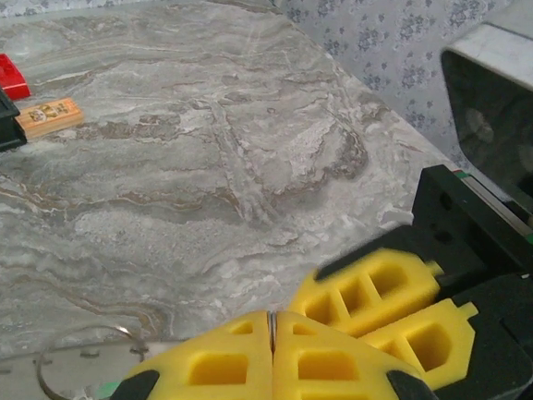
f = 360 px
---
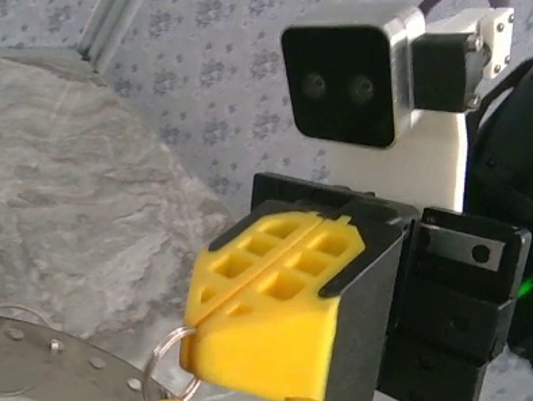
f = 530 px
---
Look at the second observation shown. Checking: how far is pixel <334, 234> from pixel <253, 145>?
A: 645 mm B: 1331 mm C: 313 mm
A
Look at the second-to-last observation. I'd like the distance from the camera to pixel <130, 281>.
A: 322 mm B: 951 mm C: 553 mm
A
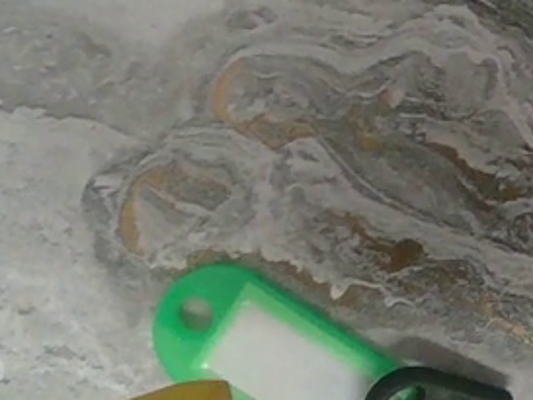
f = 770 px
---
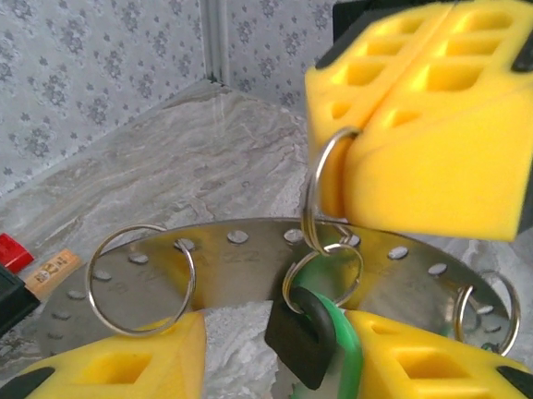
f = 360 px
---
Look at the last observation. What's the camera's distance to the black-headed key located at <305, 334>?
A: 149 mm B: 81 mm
B
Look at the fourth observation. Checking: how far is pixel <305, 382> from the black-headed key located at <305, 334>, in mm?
12 mm
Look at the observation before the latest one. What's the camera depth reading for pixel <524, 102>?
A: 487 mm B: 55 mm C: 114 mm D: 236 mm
C
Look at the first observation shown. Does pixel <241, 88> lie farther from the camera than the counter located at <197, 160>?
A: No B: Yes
B
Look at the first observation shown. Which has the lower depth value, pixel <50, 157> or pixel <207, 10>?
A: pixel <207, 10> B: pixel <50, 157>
B
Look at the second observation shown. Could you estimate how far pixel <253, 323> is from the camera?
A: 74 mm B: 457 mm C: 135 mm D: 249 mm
C
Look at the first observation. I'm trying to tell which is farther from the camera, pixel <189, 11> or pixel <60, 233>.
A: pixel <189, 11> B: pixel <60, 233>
A
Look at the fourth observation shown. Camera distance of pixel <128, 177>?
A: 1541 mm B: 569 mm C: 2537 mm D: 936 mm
B
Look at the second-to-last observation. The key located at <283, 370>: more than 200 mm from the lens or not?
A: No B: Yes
A
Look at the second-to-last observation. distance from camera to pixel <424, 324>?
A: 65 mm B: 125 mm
B
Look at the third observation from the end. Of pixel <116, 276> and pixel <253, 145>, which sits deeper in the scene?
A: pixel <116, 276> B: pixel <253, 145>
B
